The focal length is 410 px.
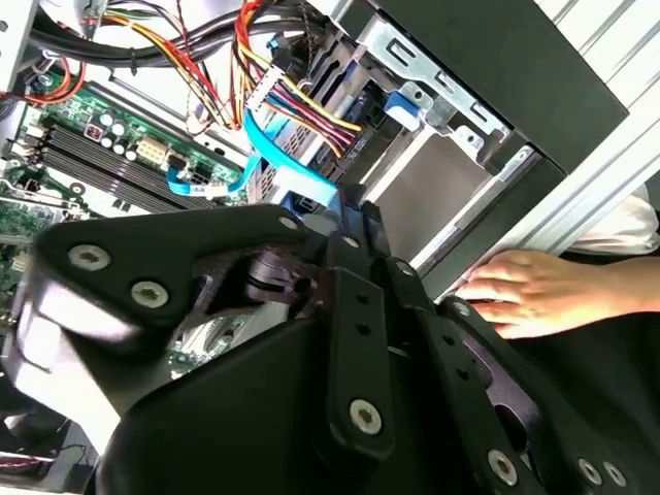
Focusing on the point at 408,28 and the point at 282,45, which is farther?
the point at 282,45

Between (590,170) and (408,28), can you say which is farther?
(590,170)

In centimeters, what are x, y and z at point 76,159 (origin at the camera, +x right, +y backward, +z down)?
(-19.2, -30.9, -6.6)

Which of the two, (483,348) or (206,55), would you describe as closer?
(483,348)

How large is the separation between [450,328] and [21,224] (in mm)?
377

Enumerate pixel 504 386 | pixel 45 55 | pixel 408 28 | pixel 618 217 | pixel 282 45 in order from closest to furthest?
pixel 504 386 < pixel 408 28 < pixel 45 55 < pixel 282 45 < pixel 618 217

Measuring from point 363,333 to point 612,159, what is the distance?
17.20 inches

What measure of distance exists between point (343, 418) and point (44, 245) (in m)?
0.056

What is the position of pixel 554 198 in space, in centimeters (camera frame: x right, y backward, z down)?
(23.7, -42.5, -4.9)

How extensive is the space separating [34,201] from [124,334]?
1.068ft

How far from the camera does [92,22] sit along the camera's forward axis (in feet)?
0.749

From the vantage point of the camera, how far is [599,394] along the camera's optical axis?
1.989 feet

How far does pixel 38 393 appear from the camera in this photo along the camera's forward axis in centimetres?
7.6

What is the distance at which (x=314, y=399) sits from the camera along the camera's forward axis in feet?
0.233

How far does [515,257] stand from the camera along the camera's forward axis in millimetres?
455

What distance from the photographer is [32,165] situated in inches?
11.83

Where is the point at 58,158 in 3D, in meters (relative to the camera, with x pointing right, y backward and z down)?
(-0.204, -0.304, -0.065)

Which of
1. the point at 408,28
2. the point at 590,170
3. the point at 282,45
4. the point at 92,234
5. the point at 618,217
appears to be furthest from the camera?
the point at 618,217

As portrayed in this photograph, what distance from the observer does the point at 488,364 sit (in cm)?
10.7

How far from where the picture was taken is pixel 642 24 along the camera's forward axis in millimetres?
334

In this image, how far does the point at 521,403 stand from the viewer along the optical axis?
0.096 m

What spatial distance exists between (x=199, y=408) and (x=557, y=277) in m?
0.474

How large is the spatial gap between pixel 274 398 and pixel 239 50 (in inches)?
5.67
